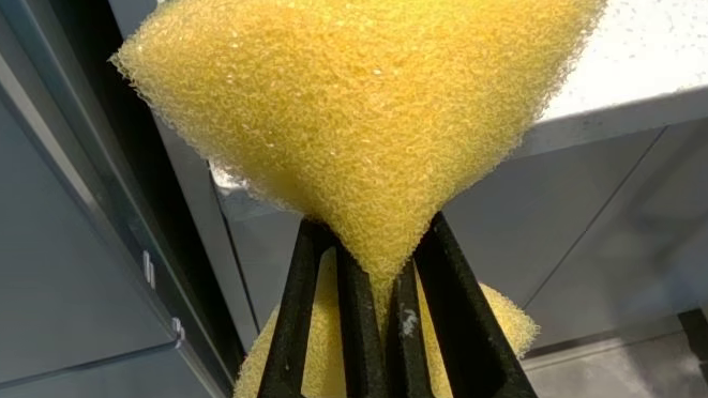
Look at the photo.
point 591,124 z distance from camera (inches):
16.3
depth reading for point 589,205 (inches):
22.6
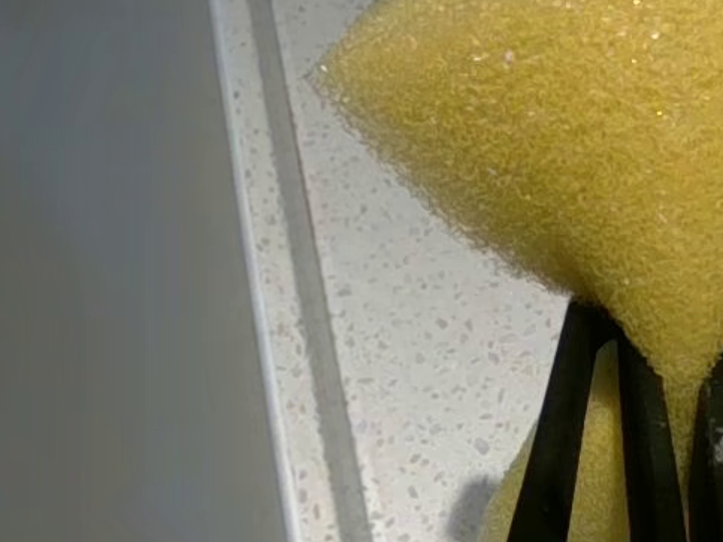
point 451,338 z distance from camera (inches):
15.2
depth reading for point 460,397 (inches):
14.7
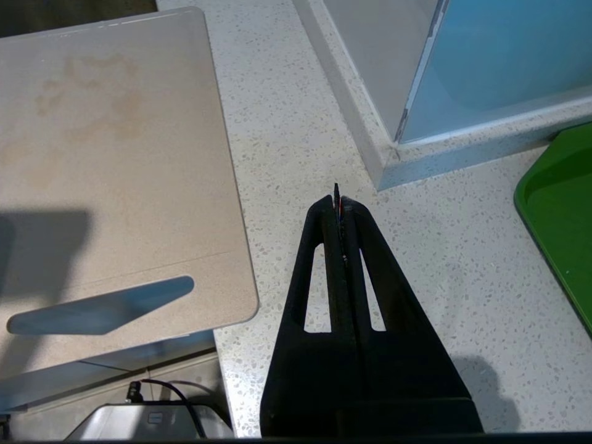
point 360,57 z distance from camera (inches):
13.9
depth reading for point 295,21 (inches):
18.1
